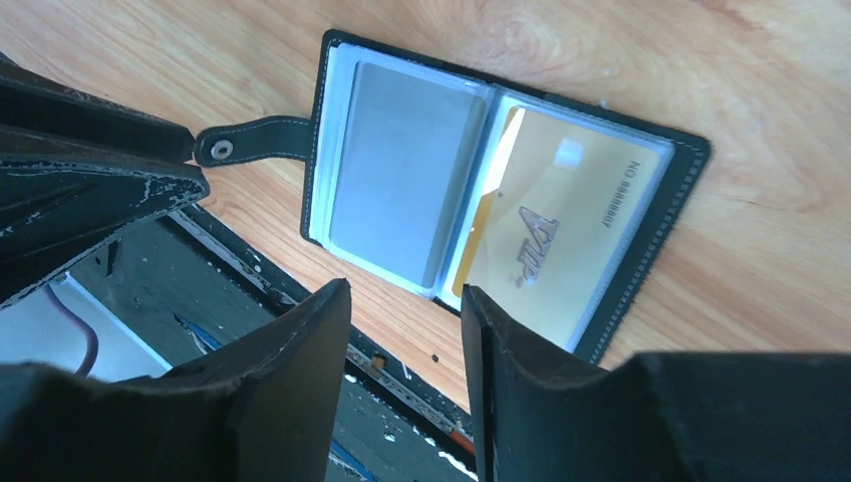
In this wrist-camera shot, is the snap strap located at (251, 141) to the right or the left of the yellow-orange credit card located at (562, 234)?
left

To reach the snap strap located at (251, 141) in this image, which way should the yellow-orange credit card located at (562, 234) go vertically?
up

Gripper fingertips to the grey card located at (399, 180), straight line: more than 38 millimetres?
Yes

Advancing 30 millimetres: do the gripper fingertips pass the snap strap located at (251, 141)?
No

